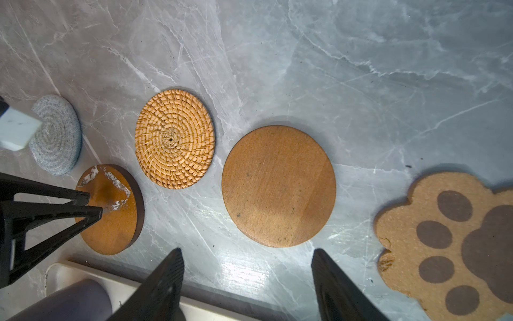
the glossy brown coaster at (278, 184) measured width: 10.9 centimeters
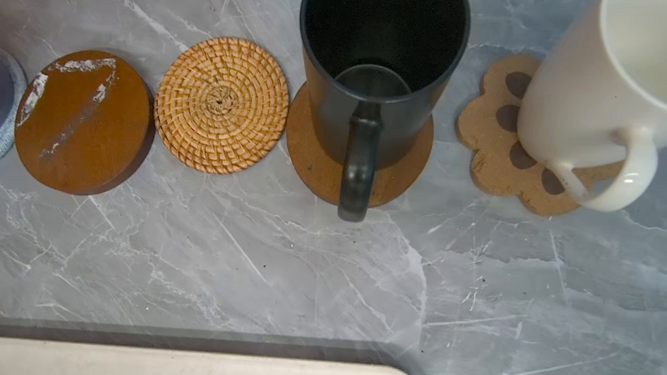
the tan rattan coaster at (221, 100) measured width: 10.6 centimeters
